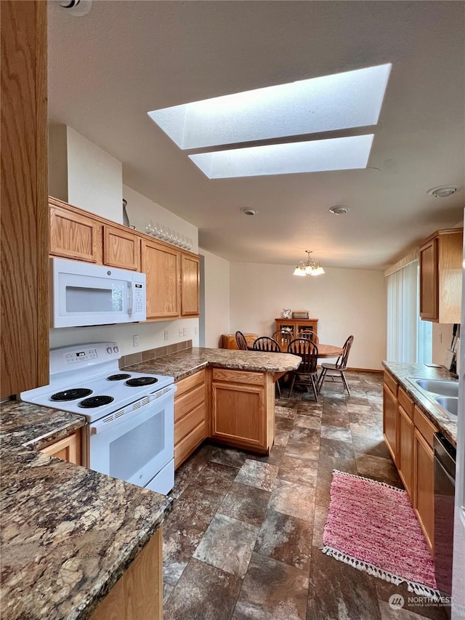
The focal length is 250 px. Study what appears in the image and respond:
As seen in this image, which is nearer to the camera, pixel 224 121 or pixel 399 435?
pixel 224 121

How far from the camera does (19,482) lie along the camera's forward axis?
2.48 ft

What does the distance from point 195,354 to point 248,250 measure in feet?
7.72

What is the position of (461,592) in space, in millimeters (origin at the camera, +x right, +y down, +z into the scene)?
(782, 965, 857)

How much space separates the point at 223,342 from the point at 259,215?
3562 mm

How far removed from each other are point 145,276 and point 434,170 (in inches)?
83.4

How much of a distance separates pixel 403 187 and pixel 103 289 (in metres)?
2.23

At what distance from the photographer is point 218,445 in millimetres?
2586

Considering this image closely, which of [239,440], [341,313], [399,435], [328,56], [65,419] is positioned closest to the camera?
[328,56]

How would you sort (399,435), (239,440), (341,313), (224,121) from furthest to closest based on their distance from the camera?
1. (341,313)
2. (239,440)
3. (399,435)
4. (224,121)

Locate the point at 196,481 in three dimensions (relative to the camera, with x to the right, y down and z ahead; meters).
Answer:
(-0.29, 1.40, 2.04)

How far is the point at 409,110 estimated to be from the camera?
3.81 feet

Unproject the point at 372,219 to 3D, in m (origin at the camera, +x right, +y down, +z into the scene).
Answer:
(1.38, -0.89, 2.48)

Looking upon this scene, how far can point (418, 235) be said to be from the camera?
9.62 ft

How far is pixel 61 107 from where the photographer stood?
131 centimetres

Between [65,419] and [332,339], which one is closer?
[65,419]

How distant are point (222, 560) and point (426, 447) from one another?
1.33 m

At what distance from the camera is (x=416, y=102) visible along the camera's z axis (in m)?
1.12

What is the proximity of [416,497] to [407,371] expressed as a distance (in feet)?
3.07

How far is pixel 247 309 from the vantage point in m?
6.30

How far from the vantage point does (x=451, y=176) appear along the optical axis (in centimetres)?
166

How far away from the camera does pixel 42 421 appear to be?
1192 mm

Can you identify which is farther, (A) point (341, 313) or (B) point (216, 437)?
(A) point (341, 313)
